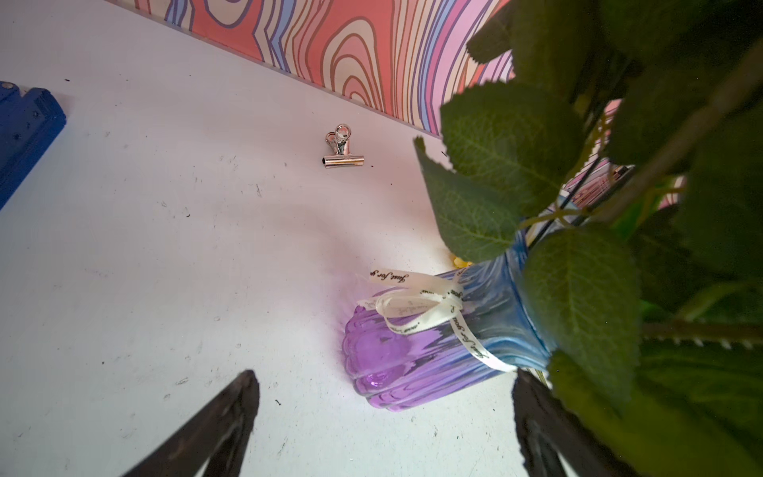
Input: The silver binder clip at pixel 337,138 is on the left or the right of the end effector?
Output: Left.
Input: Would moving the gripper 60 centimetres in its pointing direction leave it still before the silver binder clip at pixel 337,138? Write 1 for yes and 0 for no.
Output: 0
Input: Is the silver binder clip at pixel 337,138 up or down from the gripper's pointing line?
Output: Up.
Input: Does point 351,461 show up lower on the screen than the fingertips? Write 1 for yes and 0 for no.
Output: 1.
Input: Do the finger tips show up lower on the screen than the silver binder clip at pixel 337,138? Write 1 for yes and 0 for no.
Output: 1.
